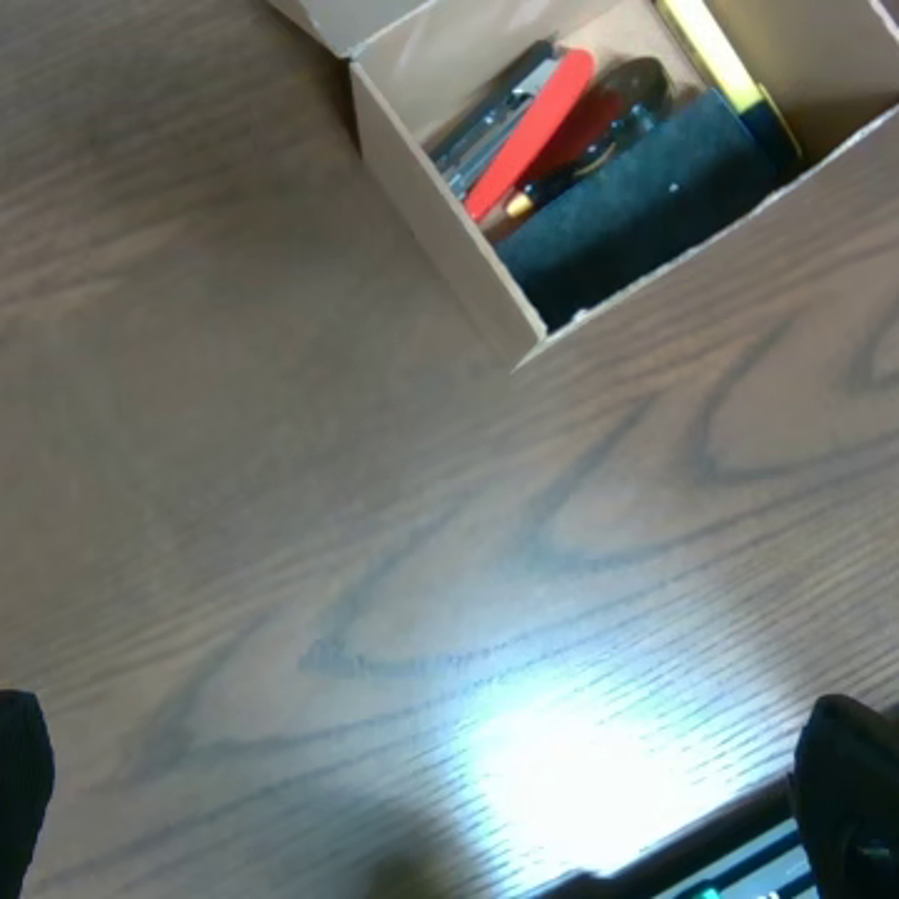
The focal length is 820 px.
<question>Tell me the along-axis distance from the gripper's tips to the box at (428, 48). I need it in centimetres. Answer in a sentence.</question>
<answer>In the pointing direction, the distance still to close between the jaws and the box at (428, 48) is 31.6 cm.</answer>
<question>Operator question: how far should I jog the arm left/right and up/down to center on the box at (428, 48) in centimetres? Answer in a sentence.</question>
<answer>Centering the claw on the box at (428, 48) means moving it 0.5 cm right and 7.4 cm up.</answer>
